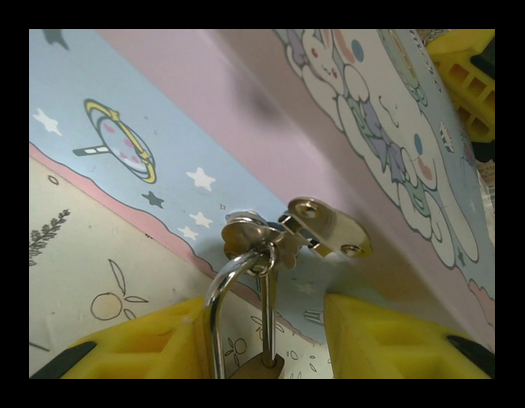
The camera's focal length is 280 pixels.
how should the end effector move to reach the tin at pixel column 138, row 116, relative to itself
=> 2.8 centimetres left, 6.2 centimetres up, 0.8 centimetres back
